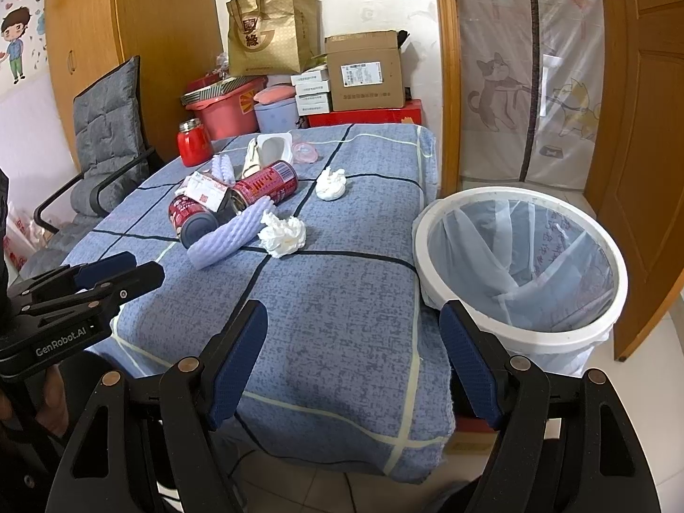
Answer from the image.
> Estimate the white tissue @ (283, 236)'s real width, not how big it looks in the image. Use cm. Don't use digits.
Five centimetres.
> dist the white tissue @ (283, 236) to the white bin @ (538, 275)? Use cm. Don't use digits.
Thirty-six centimetres.
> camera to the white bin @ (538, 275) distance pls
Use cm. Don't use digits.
Thirty-six centimetres.
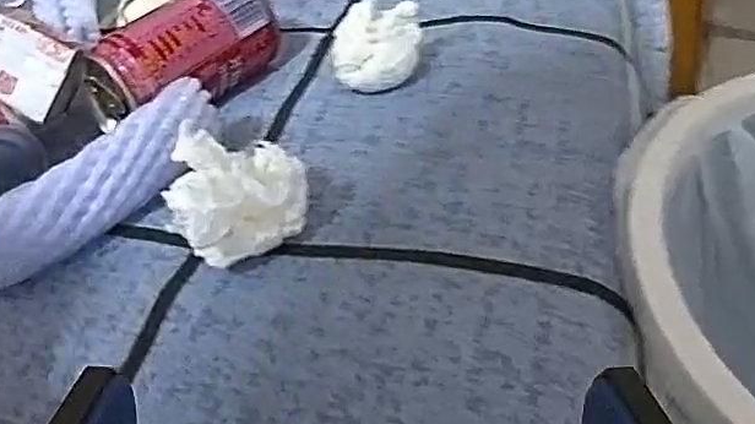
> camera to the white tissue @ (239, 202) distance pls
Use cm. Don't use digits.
Twenty-four centimetres.
